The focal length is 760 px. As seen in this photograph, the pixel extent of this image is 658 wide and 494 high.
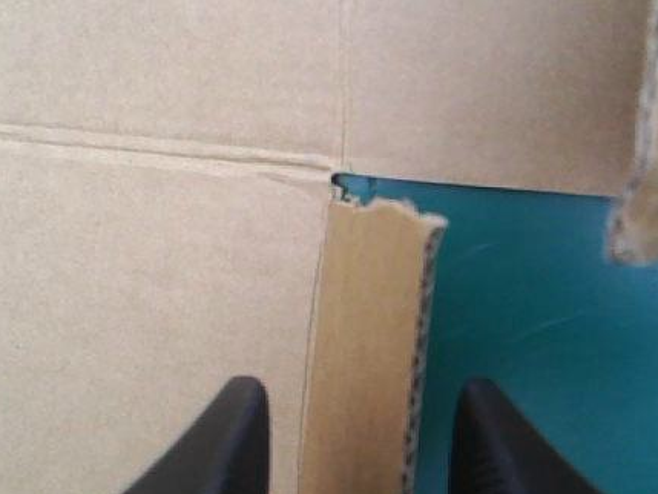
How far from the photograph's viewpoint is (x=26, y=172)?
0.625 ft

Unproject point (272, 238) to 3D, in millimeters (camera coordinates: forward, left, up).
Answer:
(175, 13, 2)

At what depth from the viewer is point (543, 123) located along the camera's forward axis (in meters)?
0.156

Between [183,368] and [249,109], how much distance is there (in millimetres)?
64

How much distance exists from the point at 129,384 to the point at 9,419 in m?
0.035

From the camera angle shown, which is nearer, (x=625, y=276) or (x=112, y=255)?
(x=625, y=276)

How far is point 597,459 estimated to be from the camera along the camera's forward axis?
16.1cm

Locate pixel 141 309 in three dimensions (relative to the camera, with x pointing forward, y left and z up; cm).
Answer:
(18.6, 4.5, -1.5)

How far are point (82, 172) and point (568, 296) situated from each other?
4.61 inches

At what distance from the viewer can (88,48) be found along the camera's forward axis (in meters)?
0.182

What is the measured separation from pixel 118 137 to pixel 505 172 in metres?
0.091

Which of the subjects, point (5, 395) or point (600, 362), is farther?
point (5, 395)

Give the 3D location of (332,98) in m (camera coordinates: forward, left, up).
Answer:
(0.167, -0.001, 0.033)

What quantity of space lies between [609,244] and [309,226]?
0.065 m

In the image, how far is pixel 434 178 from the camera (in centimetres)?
16.4

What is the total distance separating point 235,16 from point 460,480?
113mm

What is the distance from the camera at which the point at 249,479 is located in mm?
103

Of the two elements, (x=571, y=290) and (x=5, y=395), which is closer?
(x=571, y=290)

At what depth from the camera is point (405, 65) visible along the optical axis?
16.2 cm

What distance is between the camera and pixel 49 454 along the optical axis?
197mm

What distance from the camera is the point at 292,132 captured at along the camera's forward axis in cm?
17.1
